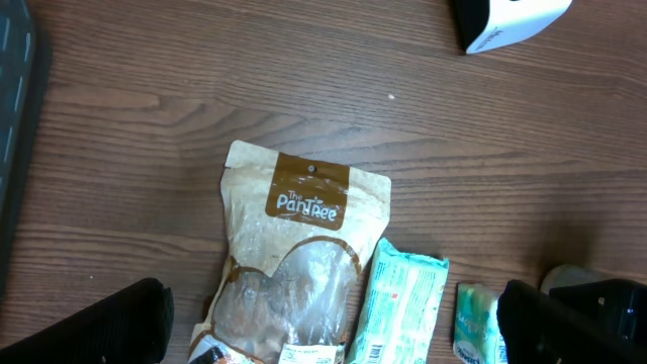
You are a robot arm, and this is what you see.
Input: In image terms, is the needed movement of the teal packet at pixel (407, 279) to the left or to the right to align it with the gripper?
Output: left
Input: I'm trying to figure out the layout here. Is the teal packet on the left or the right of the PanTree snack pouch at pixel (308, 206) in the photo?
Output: right
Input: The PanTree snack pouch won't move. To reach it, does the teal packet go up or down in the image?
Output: up
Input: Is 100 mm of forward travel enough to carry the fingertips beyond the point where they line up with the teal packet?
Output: no
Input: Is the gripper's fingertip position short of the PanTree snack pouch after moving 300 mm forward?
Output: no
